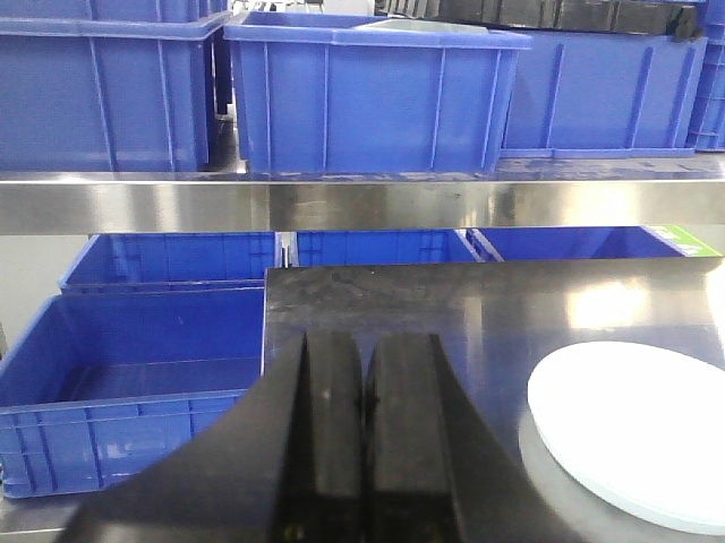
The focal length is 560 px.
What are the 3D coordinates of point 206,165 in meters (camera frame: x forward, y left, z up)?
(0.662, 0.167, 0.098)

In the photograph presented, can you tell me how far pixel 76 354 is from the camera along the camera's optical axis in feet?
3.551

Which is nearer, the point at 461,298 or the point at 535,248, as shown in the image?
the point at 461,298

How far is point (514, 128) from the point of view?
0.787m

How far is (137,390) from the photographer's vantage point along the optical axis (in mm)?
1060

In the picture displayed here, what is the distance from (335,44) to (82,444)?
2.153 feet

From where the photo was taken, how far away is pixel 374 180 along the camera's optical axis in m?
0.628

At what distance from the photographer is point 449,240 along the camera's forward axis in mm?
1586

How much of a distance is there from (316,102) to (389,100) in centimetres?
8.5

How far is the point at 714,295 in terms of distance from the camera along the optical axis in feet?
2.040

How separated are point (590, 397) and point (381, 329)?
187 millimetres

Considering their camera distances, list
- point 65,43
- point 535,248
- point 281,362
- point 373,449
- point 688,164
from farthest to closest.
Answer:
point 535,248 > point 688,164 > point 65,43 > point 281,362 > point 373,449

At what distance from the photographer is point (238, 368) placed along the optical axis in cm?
112.1

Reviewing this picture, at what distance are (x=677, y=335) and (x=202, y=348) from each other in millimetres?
863

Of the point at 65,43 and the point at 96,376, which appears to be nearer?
the point at 65,43

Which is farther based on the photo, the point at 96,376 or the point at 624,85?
the point at 96,376

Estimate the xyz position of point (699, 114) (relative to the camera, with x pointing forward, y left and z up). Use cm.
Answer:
(84.4, -53.0, 20.2)

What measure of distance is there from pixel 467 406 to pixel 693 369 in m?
0.468

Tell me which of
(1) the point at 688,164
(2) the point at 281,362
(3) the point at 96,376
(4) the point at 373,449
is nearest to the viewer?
(4) the point at 373,449

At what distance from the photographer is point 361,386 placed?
0.337 feet

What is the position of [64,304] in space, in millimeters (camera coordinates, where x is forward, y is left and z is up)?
(1032, 521, -104)

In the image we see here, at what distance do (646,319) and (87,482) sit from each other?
2.606 ft

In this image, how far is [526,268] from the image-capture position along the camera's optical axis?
662 mm
